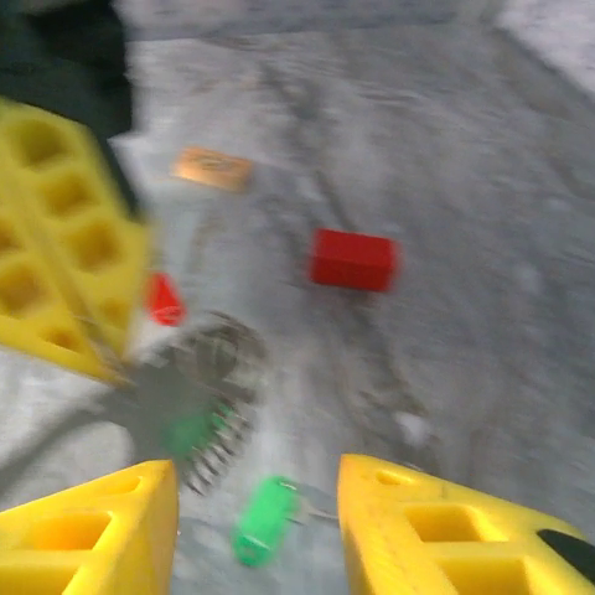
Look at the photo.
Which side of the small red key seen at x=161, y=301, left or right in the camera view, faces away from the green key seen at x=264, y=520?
left
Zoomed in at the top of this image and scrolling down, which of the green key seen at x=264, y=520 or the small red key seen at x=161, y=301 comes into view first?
the small red key
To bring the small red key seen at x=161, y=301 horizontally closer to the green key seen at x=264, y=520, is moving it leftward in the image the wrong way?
yes
